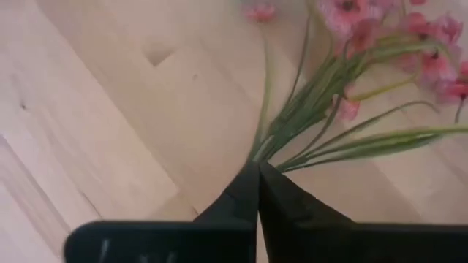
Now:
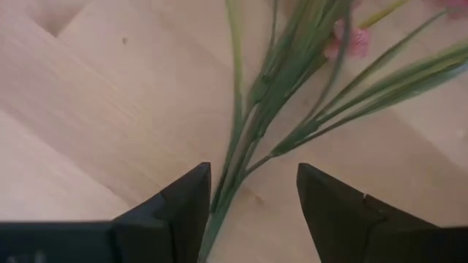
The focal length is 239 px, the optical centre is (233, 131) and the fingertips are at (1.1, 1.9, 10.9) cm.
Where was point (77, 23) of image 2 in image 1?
[168, 61]
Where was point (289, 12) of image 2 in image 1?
[308, 76]
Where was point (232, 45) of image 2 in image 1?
[264, 92]
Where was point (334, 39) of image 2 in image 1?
[332, 104]
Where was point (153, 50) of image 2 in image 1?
[211, 86]
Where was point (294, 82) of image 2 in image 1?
[300, 126]
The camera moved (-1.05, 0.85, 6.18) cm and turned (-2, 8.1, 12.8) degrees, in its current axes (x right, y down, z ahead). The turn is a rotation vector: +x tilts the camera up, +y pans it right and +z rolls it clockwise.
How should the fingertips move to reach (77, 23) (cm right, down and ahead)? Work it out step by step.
Match in image 1: (168, 61)
Lens distortion: small
Without the rotation = (168, 61) rotated by (2, -8.1, -12.8) degrees = (113, 69)
Shift in y = 69 - 23 = 46 px
Pixels from centre = 69 - 131 = -62 px
Depth = (focal length * move down - pixels from centre * move ahead) / shift = (239 * 0.85 - (-62) * 6.18) / 46 = (203.15 - (-383.16)) / 46 = 586.31 / 46 = 12.7 cm
Right of the camera = (x - centre x) * depth / focal length = (77 - 233) * 12.7 / 239 = -8.3 cm
Down from the camera = (y - centre y) * depth / focal length = (23 - 131) * 12.7 / 239 = -5.7 cm
From the fingertips = (right, down, depth) - fingertips = (-8.3, -5.7, 12.7) - (1.1, 1.9, 10.9) = (-9.4, -7.6, 1.8) cm
Between the fingers? no
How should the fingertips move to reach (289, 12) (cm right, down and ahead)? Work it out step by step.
Match in image 1: (308, 76)
Lens distortion: small
Without the rotation = (308, 76) rotated by (2, -8.1, -12.8) degrees = (259, 58)
Shift in y = 58 - 12 = 46 px
Pixels from centre = 58 - 131 = -73 px
Depth = (focal length * move down - pixels from centre * move ahead) / shift = (239 * 0.85 - (-73) * 6.18) / 46 = (203.15 - (-451.14)) / 46 = 654.29 / 46 = 14.2 cm
Right of the camera = (x - centre x) * depth / focal length = (289 - 233) * 14.2 / 239 = 3.3 cm
Down from the camera = (y - centre y) * depth / focal length = (12 - 131) * 14.2 / 239 = -7.1 cm
From the fingertips = (right, down, depth) - fingertips = (3.3, -7.1, 14.2) - (1.1, 1.9, 10.9) = (2.2, -9.0, 3.3) cm
Between the fingers? no
